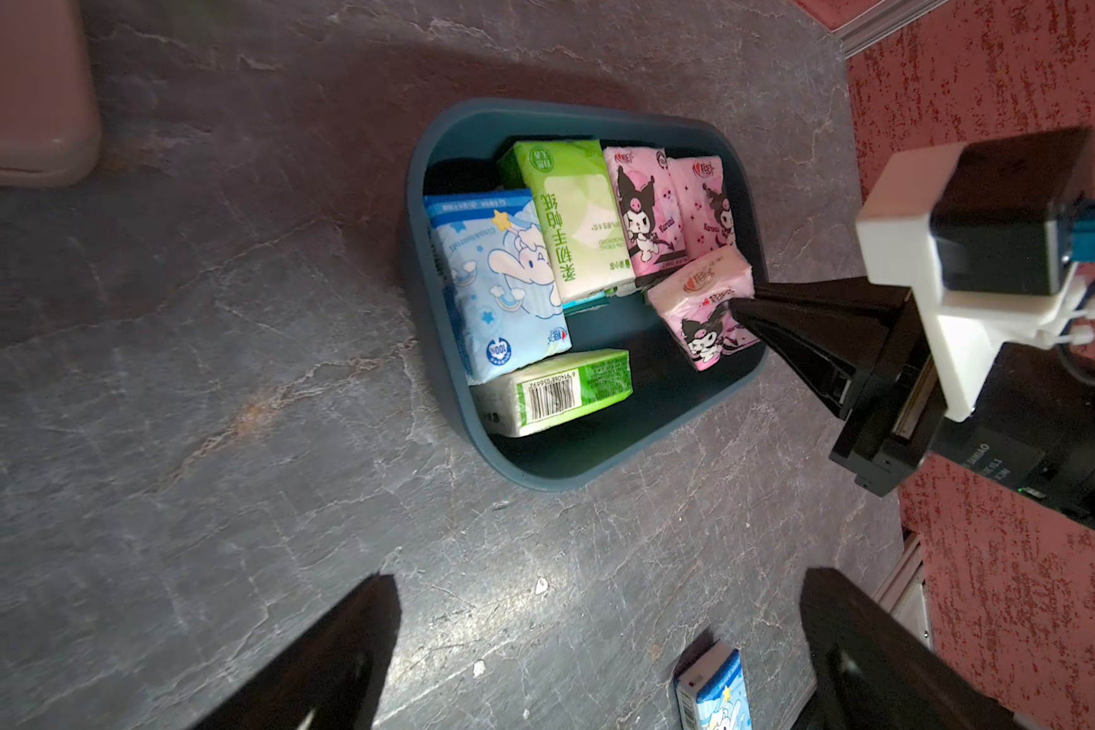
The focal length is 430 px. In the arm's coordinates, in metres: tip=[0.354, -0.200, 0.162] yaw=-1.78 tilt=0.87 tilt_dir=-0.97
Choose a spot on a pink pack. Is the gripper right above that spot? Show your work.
Pink pack: pixel (637, 166)
Where the gripper would land: (408, 491)
Error right in the image: about 0.098 m
Error up in the image: about 0.166 m
Image right, in the arm's axes = (cos(yaw), sin(yaw)) = (cos(-1.78), sin(-1.78)) = (-0.208, -0.978)
Image up, in the arm's axes = (-sin(yaw), cos(yaw)) = (0.978, -0.208)
Move = error right * image right + error up * image up = 0.098 * (-0.208, -0.978) + 0.166 * (0.978, -0.208) = (0.142, -0.130) m
Goal = tip + move = (0.354, -0.200) + (0.142, -0.130) = (0.496, -0.330) m
Distance to move = sqrt(0.142^2 + (-0.130)^2) = 0.193 m
Lined up (within 0.02 m)? 0.193 >= 0.02, so no
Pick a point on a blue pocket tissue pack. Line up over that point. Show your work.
Blue pocket tissue pack: pixel (502, 297)
Where the gripper would land: (408, 491)
Error right in the image: about 0.015 m
Error up in the image: about 0.082 m
Image right, in the arm's axes = (cos(yaw), sin(yaw)) = (cos(-1.78), sin(-1.78)) = (-0.208, -0.978)
Image up, in the arm's axes = (-sin(yaw), cos(yaw)) = (0.978, -0.208)
Move = error right * image right + error up * image up = 0.015 * (-0.208, -0.978) + 0.082 * (0.978, -0.208) = (0.077, -0.032) m
Goal = tip + move = (0.354, -0.200) + (0.077, -0.032) = (0.431, -0.232) m
Distance to move = sqrt(0.077^2 + (-0.032)^2) = 0.083 m
Already lined up (within 0.02 m)? 0.083 >= 0.02, so no
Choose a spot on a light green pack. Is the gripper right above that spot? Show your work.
Light green pack: pixel (557, 168)
Where the gripper would land: (408, 491)
Error right in the image: about 0.045 m
Error up in the image: about 0.148 m
Image right, in the arm's axes = (cos(yaw), sin(yaw)) = (cos(-1.78), sin(-1.78)) = (-0.208, -0.978)
Image up, in the arm's axes = (-sin(yaw), cos(yaw)) = (0.978, -0.208)
Move = error right * image right + error up * image up = 0.045 * (-0.208, -0.978) + 0.148 * (0.978, -0.208) = (0.135, -0.075) m
Goal = tip + move = (0.354, -0.200) + (0.135, -0.075) = (0.489, -0.275) m
Distance to move = sqrt(0.135^2 + (-0.075)^2) = 0.154 m
Lined up (within 0.02 m)? 0.154 >= 0.02, so no
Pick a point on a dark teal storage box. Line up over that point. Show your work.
Dark teal storage box: pixel (502, 121)
Where the gripper would land: (408, 491)
Error right in the image: about 0.015 m
Error up in the image: about 0.159 m
Image right, in the arm's axes = (cos(yaw), sin(yaw)) = (cos(-1.78), sin(-1.78)) = (-0.208, -0.978)
Image up, in the arm's axes = (-sin(yaw), cos(yaw)) = (0.978, -0.208)
Move = error right * image right + error up * image up = 0.015 * (-0.208, -0.978) + 0.159 * (0.978, -0.208) = (0.152, -0.048) m
Goal = tip + move = (0.354, -0.200) + (0.152, -0.048) = (0.506, -0.248) m
Distance to move = sqrt(0.152^2 + (-0.048)^2) = 0.159 m
Already lined up (within 0.02 m)? 0.159 >= 0.02, so no
